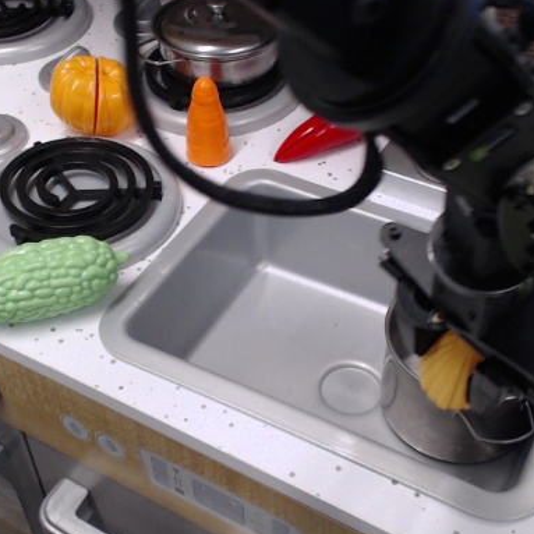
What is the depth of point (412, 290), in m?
0.363
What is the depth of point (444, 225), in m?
0.303
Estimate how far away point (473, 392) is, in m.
0.366
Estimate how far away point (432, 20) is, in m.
0.171
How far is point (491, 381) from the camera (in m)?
0.342
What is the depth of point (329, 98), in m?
0.187
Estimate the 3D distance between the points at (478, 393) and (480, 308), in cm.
6.1
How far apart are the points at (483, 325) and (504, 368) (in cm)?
2.9
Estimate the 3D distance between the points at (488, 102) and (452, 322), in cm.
13.8
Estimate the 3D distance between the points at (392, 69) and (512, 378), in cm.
19.7
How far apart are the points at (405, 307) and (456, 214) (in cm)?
8.6
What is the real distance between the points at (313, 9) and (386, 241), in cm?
20.6
